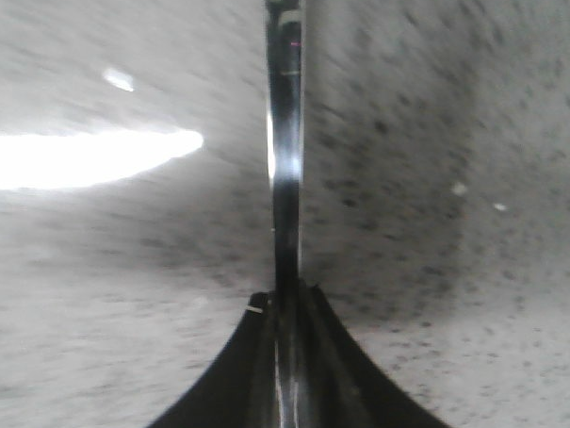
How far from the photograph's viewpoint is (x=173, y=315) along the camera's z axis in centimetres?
13.4

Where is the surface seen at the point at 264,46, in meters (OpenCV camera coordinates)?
(-0.005, -0.039, 0.107)

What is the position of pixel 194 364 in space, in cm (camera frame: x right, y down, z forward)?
(-2.7, 4.5, 14.1)

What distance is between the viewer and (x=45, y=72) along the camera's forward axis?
0.107 metres

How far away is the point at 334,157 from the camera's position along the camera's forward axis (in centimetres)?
11.9

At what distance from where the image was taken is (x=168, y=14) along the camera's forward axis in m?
0.104

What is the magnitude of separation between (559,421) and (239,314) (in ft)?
0.373

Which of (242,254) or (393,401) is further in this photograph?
(242,254)

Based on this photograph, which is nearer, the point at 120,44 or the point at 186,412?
the point at 186,412

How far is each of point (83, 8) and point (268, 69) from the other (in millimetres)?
43

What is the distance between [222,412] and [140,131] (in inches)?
2.83

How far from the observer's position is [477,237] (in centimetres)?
13.1

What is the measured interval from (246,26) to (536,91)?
7.3 cm

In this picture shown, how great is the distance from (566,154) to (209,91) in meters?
0.094

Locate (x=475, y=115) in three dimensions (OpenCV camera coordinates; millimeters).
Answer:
(48, -25, 118)

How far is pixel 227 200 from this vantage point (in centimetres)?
12.2

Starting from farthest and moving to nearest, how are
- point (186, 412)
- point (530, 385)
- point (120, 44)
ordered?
1. point (530, 385)
2. point (120, 44)
3. point (186, 412)

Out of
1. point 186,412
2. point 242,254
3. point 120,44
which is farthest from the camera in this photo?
point 242,254

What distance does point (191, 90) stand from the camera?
0.111m

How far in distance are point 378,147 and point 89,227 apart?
0.078 m

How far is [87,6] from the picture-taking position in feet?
0.334

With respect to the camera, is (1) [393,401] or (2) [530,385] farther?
(2) [530,385]

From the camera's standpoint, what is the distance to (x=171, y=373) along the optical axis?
5.56 inches
